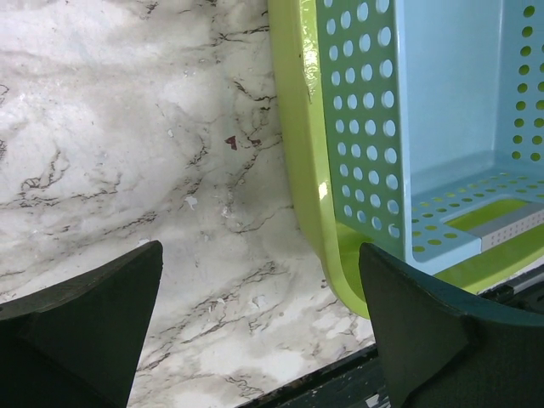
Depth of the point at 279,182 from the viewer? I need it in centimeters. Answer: 23.8
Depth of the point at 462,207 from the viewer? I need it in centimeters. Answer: 25.4
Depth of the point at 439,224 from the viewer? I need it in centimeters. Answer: 23.8
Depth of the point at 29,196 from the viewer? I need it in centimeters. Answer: 17.6
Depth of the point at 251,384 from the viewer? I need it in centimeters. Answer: 27.0
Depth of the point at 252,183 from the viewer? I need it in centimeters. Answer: 22.9
